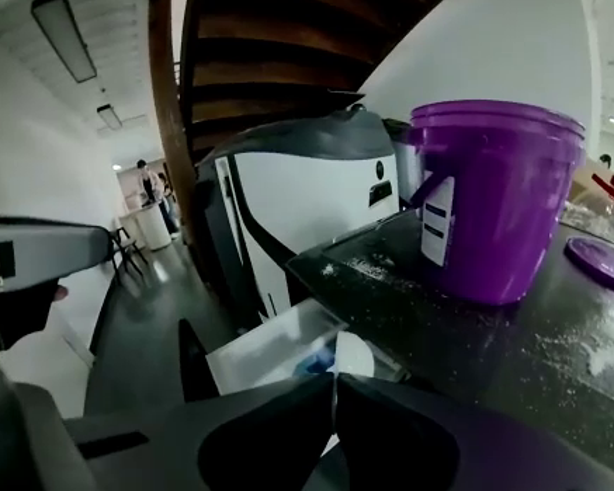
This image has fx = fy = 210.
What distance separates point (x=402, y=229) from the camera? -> The depth is 33.0 centimeters.
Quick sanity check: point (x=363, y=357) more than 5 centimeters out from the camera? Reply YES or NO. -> YES
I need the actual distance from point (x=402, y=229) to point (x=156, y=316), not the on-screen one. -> approx 209.1 centimeters
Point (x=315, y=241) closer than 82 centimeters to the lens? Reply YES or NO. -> YES
